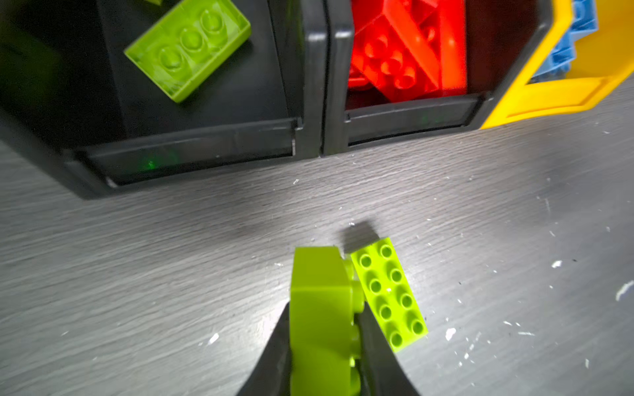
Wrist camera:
> How far back from the lens is the spot at pixel <219, 92>? Measure in mm.
145 millimetres
> Quick one: the spot at pixel <316, 98> nearer the lens than the spot at pixel <185, 359>?
Yes
> What is the depth value of the spot at pixel <129, 196>? Measure in mm.
138 millimetres
> Along the viewing direction, how far away is the spot at pixel <140, 296>? Measure in mm.
140 millimetres
> The spot at pixel <140, 296> from the spot at pixel <333, 223>, distance? Measure in mm.
133 millimetres
> Report the depth value at the spot at pixel <333, 223>. Measure in mm.
169 millimetres
> distance from camera to the spot at pixel <372, 53>? Measure in mm.
122 millimetres
